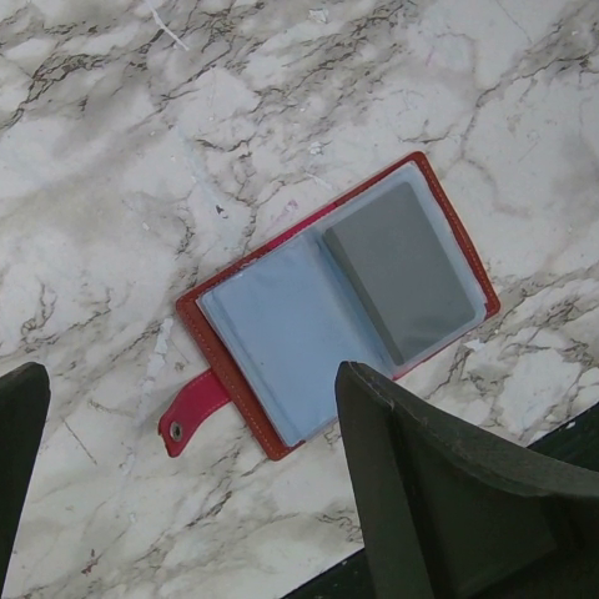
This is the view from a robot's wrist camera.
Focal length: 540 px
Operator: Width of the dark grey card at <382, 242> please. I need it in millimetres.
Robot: About 54mm.
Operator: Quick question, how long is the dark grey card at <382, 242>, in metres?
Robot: About 0.086m.
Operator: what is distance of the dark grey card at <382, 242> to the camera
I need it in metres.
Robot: About 0.285m.
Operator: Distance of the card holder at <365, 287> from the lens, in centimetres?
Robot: About 28.6cm.
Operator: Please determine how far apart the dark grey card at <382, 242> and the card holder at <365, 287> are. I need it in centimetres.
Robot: About 2.5cm.
